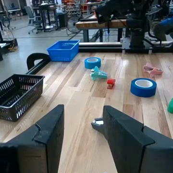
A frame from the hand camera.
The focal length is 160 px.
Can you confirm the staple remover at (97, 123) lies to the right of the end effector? yes
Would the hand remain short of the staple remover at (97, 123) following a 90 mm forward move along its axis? yes
